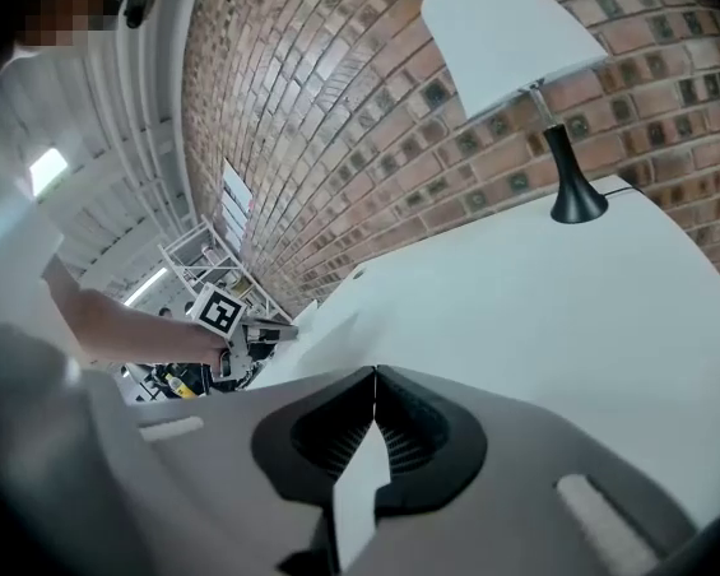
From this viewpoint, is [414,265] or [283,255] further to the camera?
[283,255]

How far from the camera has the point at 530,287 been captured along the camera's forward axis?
174 mm

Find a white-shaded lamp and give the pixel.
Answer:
(514, 31)

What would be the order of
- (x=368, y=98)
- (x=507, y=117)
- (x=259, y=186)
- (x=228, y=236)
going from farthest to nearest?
(x=228, y=236)
(x=259, y=186)
(x=368, y=98)
(x=507, y=117)

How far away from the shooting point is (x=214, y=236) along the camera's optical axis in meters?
2.001

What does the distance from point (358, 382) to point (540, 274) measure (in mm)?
238

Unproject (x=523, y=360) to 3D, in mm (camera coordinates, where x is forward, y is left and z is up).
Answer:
(131, -141, -66)

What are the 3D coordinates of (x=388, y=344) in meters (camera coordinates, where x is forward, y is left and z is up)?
(0.278, -0.041, -0.085)

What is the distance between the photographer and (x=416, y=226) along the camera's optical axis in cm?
51.2

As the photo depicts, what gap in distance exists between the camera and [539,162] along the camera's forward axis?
230mm

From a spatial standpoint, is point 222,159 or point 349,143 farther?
point 222,159

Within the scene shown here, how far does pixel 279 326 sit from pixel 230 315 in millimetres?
97

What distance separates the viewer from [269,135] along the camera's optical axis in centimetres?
56.8

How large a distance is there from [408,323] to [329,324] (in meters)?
0.254

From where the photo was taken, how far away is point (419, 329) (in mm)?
259

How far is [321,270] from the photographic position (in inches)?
40.63

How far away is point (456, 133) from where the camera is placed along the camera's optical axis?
290 mm

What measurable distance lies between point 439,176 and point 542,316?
1.224 feet
